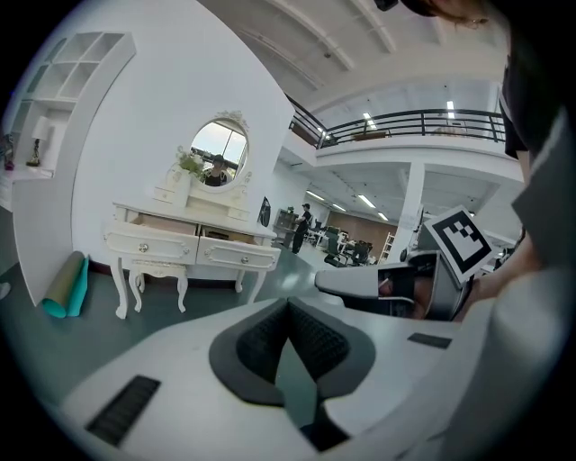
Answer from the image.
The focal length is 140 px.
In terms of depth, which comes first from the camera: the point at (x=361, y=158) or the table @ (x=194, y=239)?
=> That would be the table @ (x=194, y=239).
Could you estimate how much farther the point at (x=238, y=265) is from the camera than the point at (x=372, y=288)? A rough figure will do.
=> The gap is 0.5m.
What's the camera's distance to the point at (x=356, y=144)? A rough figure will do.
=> About 2.4m from the camera.
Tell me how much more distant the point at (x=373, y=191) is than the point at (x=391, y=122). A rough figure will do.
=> 1.9m behind.
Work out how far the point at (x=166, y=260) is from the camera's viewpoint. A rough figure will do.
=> The depth is 0.4m.
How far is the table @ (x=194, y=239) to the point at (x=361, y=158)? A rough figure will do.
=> roughly 3.0m
